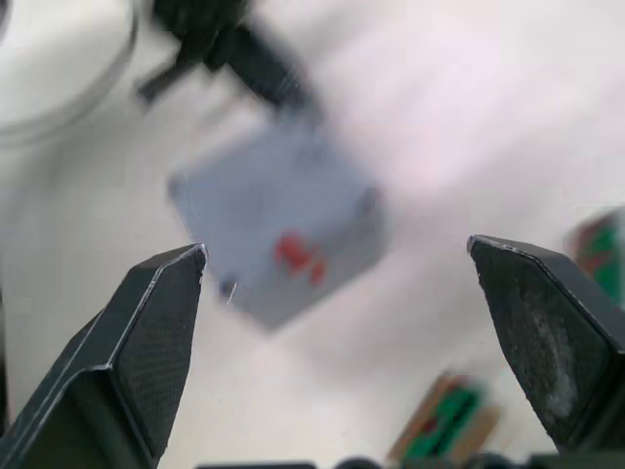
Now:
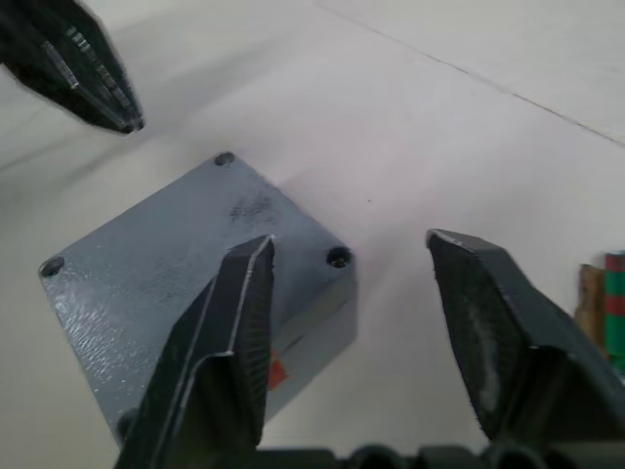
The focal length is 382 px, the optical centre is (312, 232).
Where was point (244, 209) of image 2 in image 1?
moved
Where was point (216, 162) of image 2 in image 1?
moved
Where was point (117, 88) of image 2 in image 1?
moved
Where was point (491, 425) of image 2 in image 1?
on the gripper
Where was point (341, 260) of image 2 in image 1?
moved
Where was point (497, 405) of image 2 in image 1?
on the gripper
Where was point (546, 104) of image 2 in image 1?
out of view
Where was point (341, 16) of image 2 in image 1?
out of view
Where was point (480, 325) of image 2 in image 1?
on the gripper
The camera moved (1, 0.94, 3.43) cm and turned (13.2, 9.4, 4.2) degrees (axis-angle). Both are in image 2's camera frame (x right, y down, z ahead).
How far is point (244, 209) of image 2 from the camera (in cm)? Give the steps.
In image 1: it moved, so can't triangulate
Estimated depth: about 13.0 cm
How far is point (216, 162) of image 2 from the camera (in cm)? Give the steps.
In image 1: it moved, so can't triangulate
Estimated depth: about 14.7 cm
